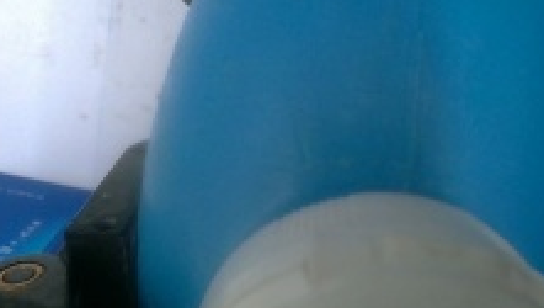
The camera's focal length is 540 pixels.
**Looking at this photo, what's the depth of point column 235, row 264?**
Point column 235, row 264 sits 6.9cm from the camera.

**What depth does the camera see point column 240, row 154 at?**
Along the camera's viewing axis, point column 240, row 154 is 7.8cm out.

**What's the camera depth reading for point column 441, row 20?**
Point column 441, row 20 is at a depth of 7.6cm.

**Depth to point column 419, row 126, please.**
The camera depth at point column 419, row 126 is 7.4cm.

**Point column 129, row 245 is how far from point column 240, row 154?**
Point column 240, row 154 and point column 129, row 245 are 2.9cm apart.

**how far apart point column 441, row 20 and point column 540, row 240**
The distance from point column 441, row 20 to point column 540, row 240 is 3.5cm.

